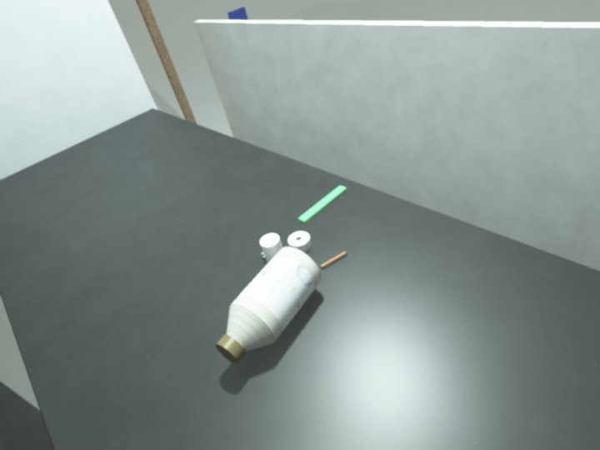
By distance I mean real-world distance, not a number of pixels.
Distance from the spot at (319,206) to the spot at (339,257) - 0.119 meters
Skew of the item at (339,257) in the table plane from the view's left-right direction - 30°
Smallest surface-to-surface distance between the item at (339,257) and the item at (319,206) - 0.093 meters
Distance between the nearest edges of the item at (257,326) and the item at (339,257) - 0.030 meters
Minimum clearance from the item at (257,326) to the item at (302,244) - 0.042 meters
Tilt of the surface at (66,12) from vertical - 0°
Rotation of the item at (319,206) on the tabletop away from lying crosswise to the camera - 45°
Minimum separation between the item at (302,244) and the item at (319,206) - 0.033 meters
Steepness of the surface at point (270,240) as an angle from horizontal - 0°
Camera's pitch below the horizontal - 38°
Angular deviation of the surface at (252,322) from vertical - 42°
